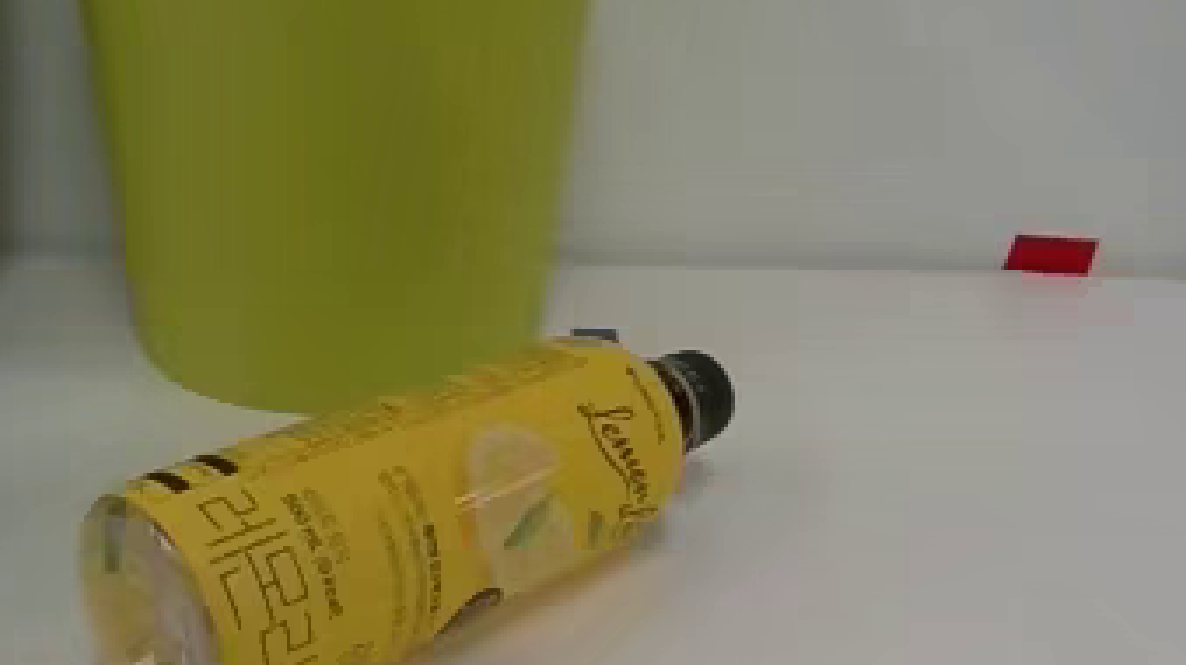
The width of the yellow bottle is 5.9 cm.
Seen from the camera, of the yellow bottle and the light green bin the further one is the light green bin.
